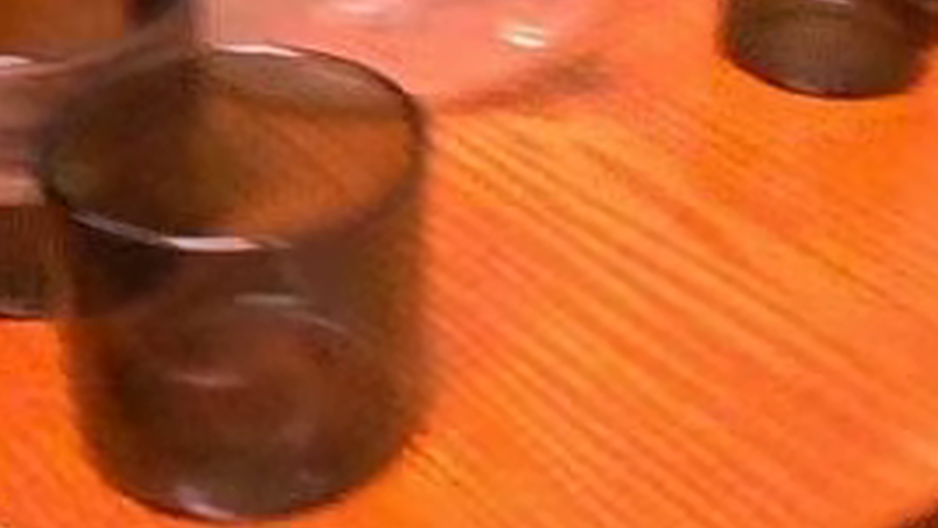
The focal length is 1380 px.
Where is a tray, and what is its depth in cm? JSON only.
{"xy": [754, 326], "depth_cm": 29.5}
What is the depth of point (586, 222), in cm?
32.5
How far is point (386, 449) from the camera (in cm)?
24.9
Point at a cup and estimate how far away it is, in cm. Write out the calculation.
Pixel: (232, 187)
Opposite edges: (234, 50), (234, 515)
Size in pixels = 515 − 50 = 465 px
Real size ≈ 8.7 cm
Depth = focal length × real size ÷ size in pixels = 1380 × 8.7 ÷ 465 = 25.8 cm
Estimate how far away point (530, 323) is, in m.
0.291
